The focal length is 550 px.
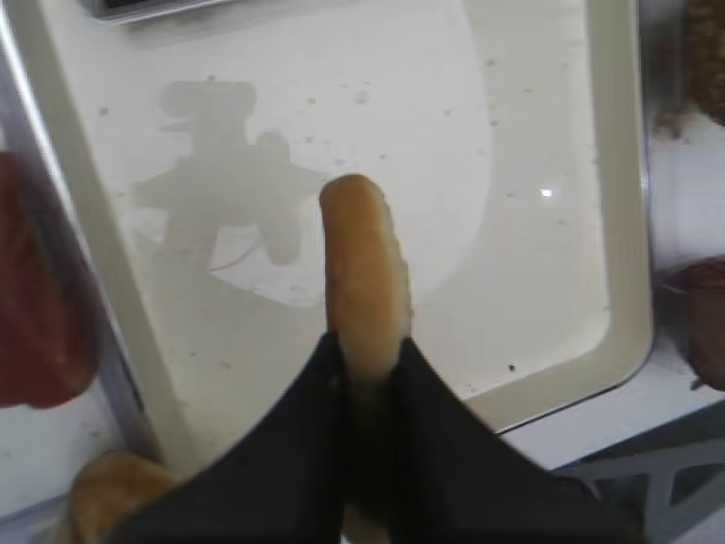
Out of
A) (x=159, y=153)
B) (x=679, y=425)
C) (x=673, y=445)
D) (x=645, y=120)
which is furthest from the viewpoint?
(x=673, y=445)

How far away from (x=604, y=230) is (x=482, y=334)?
0.283 feet

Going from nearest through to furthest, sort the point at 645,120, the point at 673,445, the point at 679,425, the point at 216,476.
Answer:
the point at 216,476 < the point at 645,120 < the point at 679,425 < the point at 673,445

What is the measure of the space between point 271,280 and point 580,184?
166mm

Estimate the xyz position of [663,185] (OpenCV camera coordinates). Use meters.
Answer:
(0.151, -0.031, 0.283)

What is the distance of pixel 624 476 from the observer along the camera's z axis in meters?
0.420

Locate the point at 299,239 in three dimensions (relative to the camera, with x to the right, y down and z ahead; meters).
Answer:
(-0.030, -0.003, 0.260)

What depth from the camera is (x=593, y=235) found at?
0.981 ft

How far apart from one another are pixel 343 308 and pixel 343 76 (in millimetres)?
163

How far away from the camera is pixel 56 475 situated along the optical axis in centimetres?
26.0

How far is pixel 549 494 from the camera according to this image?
61mm

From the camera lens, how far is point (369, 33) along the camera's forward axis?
24.5 cm

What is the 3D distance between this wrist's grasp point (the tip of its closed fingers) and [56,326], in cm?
12.7

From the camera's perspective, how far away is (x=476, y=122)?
0.876ft

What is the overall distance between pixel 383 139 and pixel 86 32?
0.422ft

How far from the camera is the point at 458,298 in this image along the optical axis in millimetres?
289

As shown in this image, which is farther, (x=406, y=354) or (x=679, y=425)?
(x=679, y=425)

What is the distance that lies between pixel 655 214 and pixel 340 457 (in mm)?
247

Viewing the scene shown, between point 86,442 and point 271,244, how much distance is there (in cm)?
12.6

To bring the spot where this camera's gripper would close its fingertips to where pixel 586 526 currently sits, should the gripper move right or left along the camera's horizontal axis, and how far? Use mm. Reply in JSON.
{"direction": "right", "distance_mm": 20}

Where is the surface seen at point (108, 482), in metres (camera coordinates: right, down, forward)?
(-0.101, 0.093, 0.221)

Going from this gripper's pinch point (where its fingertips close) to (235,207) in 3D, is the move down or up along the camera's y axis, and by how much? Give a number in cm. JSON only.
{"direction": "up", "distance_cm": 4.5}

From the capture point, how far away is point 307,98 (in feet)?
0.804

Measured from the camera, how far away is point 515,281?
295 millimetres

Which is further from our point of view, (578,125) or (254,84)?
(578,125)

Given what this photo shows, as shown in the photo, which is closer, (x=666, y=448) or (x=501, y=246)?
(x=501, y=246)

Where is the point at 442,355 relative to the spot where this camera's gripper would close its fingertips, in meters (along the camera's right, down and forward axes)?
(0.041, 0.030, 0.174)
